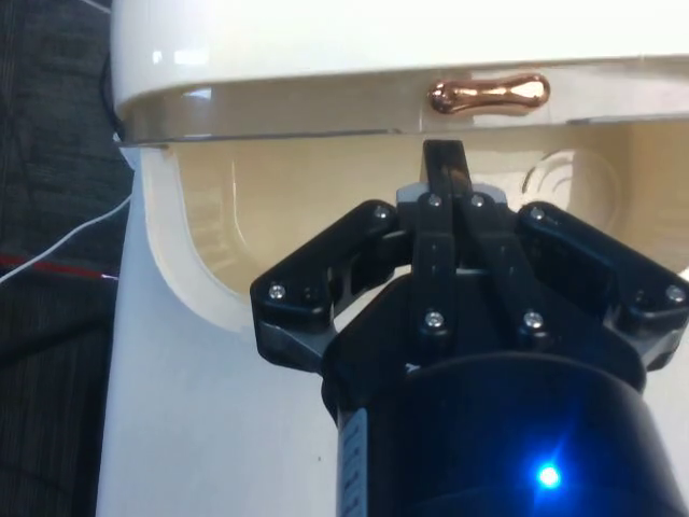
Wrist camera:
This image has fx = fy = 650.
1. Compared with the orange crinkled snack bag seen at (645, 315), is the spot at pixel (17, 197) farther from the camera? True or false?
Not in the image
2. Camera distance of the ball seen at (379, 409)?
No ball in this image
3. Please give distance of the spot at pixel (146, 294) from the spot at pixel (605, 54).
Around 41.3 centimeters
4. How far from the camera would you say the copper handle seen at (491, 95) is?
Around 25.1 centimeters
